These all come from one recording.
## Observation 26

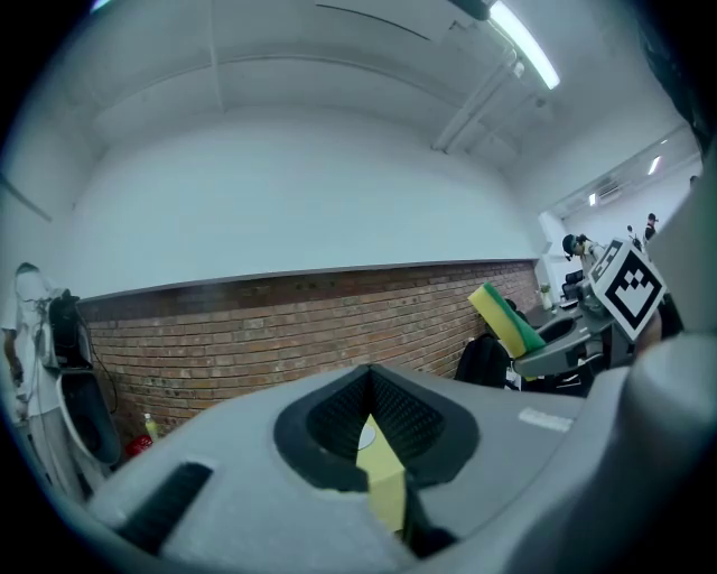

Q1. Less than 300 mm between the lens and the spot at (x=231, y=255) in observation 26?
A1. no

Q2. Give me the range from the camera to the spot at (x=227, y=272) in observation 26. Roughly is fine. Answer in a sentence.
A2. Looking through the camera, the spot at (x=227, y=272) in observation 26 is about 696 mm away.

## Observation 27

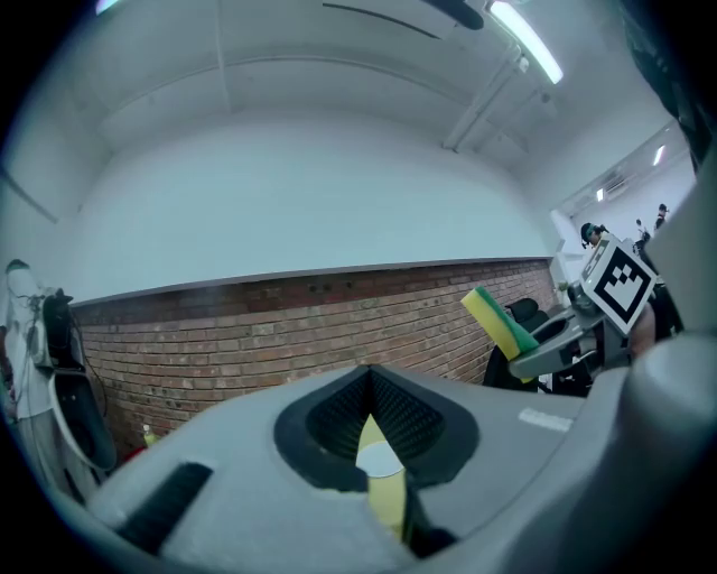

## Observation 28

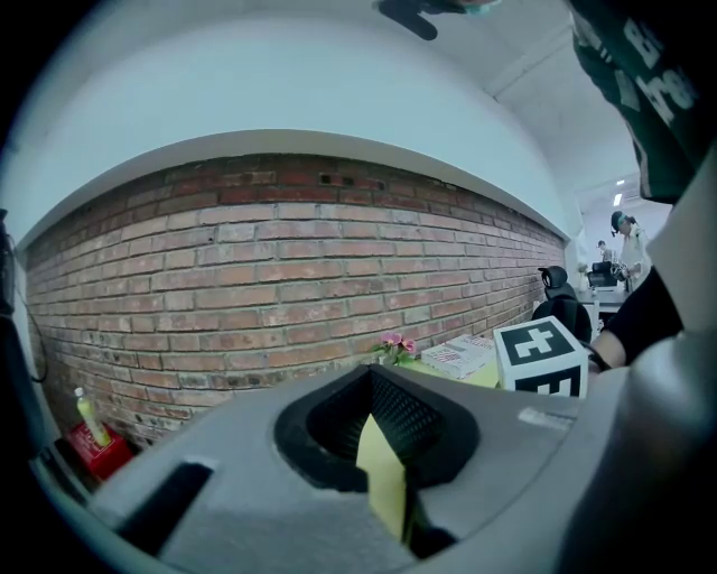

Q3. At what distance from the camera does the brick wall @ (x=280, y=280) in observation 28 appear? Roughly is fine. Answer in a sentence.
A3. The brick wall @ (x=280, y=280) in observation 28 is at a depth of 431 mm.

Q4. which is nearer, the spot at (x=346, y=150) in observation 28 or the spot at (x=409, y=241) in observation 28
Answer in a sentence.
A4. Out of the spot at (x=346, y=150) in observation 28 and the spot at (x=409, y=241) in observation 28, closest to the camera is the spot at (x=346, y=150) in observation 28.

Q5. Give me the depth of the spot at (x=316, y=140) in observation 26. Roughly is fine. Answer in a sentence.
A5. The spot at (x=316, y=140) in observation 26 has a depth from the camera of 1035 mm.

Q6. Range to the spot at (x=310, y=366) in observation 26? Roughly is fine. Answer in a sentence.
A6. The distance between the camera and the spot at (x=310, y=366) in observation 26 comes out to 838 mm.

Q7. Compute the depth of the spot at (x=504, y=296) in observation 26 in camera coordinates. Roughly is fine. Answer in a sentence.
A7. Along the camera's viewing axis, the spot at (x=504, y=296) in observation 26 is 1503 mm out.

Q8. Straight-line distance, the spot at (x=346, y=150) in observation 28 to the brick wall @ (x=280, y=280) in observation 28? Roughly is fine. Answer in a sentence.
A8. The brick wall @ (x=280, y=280) in observation 28 lies at a distance from the spot at (x=346, y=150) in observation 28 of about 428 mm.

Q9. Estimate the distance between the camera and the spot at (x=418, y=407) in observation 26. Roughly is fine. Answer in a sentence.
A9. The spot at (x=418, y=407) in observation 26 sits 65 mm from the camera.

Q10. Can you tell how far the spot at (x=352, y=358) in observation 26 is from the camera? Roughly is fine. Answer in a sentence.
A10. The z-distance from the camera to the spot at (x=352, y=358) in observation 26 is 915 mm.

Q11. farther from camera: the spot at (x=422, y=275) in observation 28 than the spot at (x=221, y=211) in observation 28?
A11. yes

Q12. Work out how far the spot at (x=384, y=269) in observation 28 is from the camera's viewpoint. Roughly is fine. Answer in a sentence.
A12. The distance between the camera and the spot at (x=384, y=269) in observation 28 comes out to 531 mm.

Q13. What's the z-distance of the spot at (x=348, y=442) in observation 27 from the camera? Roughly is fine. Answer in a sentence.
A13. Seen from the camera, the spot at (x=348, y=442) in observation 27 lies at a depth of 81 mm.

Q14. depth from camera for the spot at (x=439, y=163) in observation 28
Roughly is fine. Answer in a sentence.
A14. Along the camera's viewing axis, the spot at (x=439, y=163) in observation 28 is 481 mm out.

